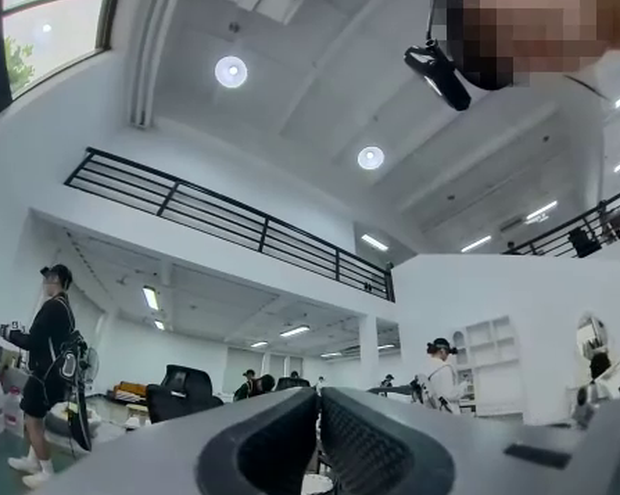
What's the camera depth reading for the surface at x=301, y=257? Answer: 364cm
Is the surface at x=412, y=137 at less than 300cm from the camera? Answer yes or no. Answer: No
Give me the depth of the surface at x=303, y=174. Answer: 448cm
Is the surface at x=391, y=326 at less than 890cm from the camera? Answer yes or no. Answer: Yes
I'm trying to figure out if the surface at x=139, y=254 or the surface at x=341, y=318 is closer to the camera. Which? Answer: The surface at x=139, y=254
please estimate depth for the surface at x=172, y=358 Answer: 503cm
